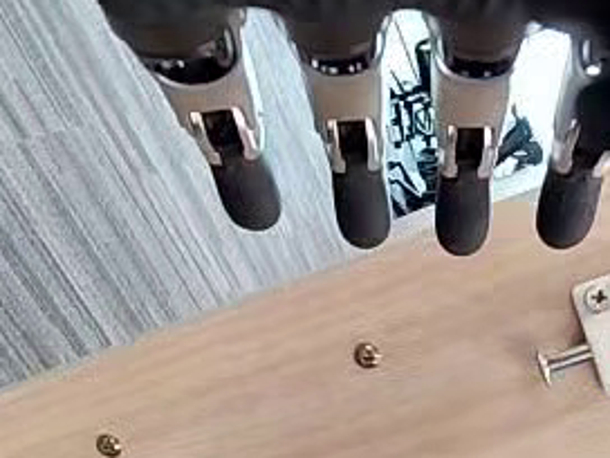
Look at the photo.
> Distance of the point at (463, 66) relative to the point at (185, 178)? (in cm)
170.4 cm.
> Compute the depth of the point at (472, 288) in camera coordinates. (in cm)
20.8 cm.
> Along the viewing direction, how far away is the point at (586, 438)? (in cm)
20.0 cm.
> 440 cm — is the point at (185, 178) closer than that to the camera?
Yes.
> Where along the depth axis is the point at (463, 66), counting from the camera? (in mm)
135 mm.
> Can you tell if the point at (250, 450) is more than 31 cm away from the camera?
No.
